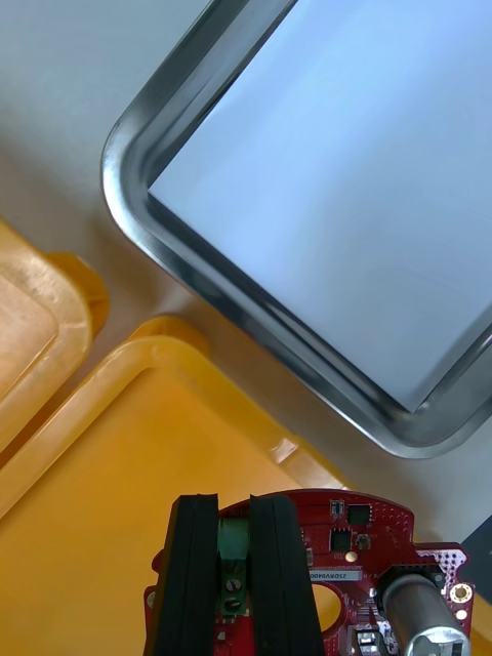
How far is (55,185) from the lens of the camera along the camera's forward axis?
0.214 meters

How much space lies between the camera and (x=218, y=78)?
202mm

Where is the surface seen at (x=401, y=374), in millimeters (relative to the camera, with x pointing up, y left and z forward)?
(-36, -104, 253)

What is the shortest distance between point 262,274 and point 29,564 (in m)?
0.241

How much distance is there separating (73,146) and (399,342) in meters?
0.218

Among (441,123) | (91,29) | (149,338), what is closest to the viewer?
(149,338)

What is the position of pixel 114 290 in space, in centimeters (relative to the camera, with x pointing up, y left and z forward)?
(1.6, 6.9, 22.9)

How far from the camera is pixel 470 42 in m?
0.214

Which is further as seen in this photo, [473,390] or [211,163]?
[473,390]

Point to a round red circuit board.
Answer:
(359, 538)

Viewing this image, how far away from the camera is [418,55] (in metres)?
0.213

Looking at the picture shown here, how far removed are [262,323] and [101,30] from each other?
0.169 metres

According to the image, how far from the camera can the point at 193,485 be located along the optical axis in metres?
0.259

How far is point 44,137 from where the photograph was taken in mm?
208

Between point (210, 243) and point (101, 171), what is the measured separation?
0.067 m

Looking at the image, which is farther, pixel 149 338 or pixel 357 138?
pixel 357 138

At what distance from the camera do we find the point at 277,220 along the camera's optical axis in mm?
225

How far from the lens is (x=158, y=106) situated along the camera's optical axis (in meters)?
0.181
